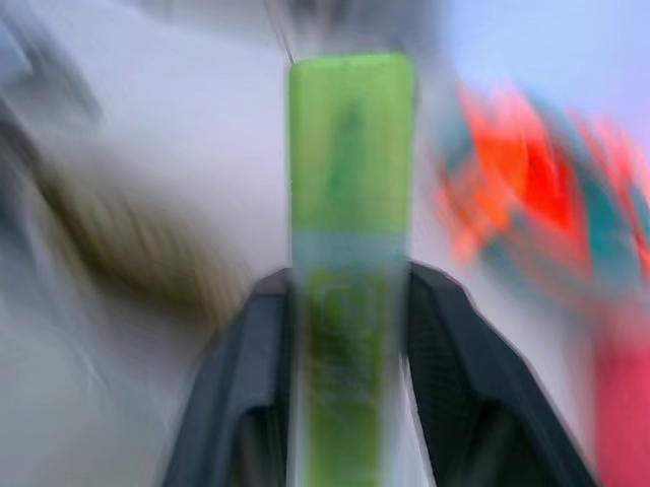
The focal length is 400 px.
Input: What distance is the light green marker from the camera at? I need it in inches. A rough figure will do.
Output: The distance from the camera to the light green marker comes out to 3 in.
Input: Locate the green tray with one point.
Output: I can't spot any green tray.
